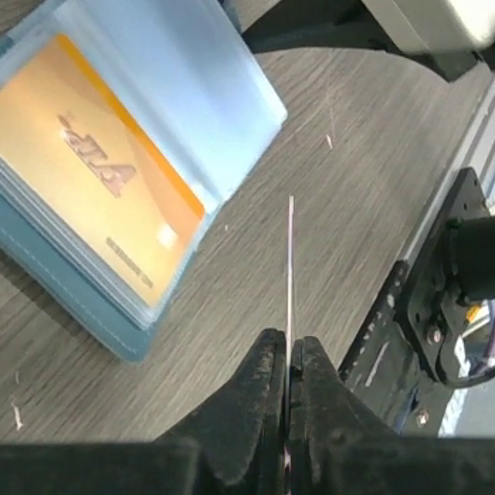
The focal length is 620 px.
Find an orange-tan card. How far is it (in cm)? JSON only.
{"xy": [54, 125], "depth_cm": 19.6}
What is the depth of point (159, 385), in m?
0.234
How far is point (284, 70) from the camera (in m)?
0.329
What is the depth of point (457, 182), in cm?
50.6
